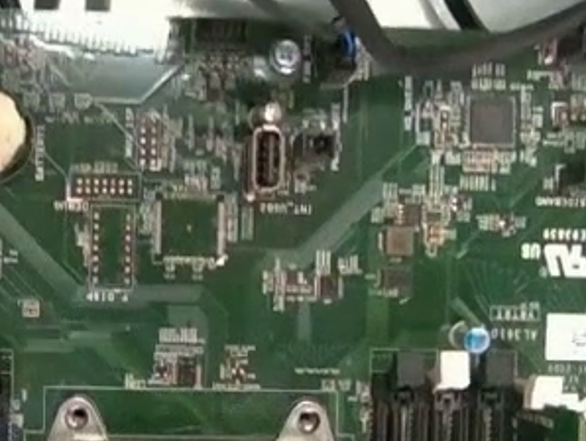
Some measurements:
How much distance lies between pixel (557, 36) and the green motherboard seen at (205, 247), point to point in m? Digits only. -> 0.098
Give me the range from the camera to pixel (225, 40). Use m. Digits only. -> 0.193
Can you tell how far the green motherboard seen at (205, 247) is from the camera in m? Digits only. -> 0.189
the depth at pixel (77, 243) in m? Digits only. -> 0.183
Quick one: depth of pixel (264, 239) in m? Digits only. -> 0.192
